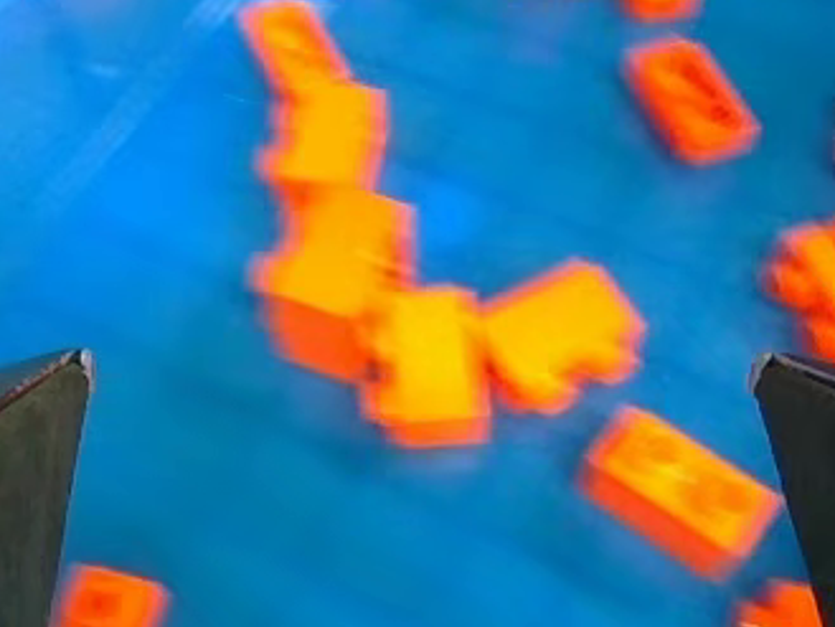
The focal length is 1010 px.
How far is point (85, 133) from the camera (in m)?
0.25
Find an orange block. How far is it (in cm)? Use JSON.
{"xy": [691, 503], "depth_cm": 19.1}
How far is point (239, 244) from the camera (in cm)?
24.2
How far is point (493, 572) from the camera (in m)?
0.20
